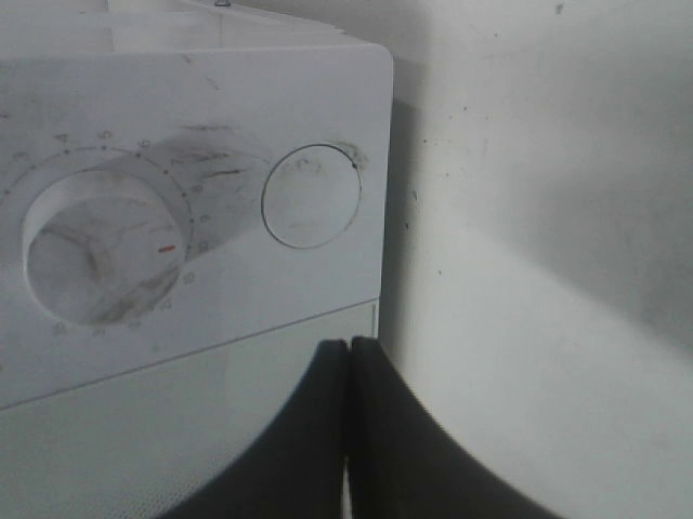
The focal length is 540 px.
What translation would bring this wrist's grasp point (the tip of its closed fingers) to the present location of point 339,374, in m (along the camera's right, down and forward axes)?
(-0.001, -0.007, -0.022)

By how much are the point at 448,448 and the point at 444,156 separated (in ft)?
0.41

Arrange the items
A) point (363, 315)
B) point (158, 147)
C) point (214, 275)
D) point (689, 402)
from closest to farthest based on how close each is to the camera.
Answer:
point (689, 402) → point (158, 147) → point (214, 275) → point (363, 315)

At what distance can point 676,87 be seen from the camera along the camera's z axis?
0.11m

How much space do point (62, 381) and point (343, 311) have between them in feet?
0.30

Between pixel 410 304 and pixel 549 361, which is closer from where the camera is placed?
pixel 549 361

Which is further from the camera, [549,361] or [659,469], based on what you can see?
[549,361]

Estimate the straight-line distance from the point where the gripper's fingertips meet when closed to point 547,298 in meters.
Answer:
0.07

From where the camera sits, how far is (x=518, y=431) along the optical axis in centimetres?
17.5

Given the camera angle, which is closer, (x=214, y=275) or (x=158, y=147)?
(x=158, y=147)

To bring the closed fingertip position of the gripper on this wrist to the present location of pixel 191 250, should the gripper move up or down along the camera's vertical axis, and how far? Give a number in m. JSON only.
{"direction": "up", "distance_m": 0.028}

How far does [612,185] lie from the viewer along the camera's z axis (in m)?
0.13

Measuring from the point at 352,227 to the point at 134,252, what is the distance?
7.5 centimetres

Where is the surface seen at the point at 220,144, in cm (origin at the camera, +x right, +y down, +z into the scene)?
(-3.6, -2.7, 15.3)

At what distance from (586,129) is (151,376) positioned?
0.472 ft

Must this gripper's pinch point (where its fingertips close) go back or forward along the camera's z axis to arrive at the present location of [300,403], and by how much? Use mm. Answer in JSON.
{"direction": "back", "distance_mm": 32}

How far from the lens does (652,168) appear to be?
0.12m

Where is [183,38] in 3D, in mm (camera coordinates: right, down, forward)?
(-48, -59, 159)

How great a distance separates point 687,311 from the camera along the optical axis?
119mm

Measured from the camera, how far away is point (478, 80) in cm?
16.3

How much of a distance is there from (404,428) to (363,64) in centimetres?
11.8

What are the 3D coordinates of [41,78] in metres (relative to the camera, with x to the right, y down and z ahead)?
(-0.071, -0.037, 0.127)

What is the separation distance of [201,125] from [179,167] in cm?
1.3

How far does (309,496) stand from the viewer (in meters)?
0.06

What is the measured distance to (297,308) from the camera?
0.19 meters

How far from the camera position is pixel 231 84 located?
14.9 cm

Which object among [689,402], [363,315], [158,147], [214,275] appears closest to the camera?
[689,402]
